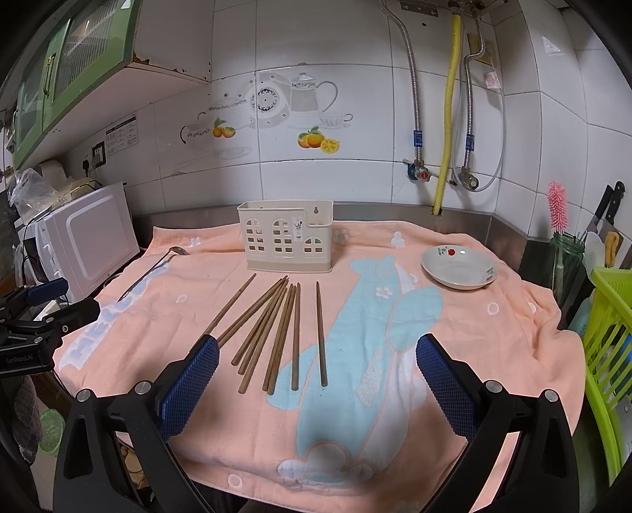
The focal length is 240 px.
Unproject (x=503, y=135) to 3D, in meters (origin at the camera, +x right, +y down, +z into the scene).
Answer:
(0.506, -0.359, 0.431)

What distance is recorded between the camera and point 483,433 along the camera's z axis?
0.142 ft

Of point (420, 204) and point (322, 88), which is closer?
point (322, 88)

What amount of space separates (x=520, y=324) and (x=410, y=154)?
1.484 ft

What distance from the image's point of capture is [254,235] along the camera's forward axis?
0.500m

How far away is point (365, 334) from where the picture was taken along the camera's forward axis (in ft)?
1.181

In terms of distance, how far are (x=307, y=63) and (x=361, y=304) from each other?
1.836 ft

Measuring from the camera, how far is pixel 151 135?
523mm

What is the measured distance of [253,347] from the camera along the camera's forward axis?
33.6cm

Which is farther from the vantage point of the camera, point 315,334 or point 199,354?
point 315,334

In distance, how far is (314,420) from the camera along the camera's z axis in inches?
9.42

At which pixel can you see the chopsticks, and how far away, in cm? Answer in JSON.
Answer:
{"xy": [266, 336], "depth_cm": 36.0}

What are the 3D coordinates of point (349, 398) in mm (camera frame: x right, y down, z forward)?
(41, 158, 263)

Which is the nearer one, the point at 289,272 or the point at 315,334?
the point at 315,334

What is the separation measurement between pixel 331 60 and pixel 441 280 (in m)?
0.559

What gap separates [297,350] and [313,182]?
1.358 ft

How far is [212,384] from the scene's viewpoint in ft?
0.907

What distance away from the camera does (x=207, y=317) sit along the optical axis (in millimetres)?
398
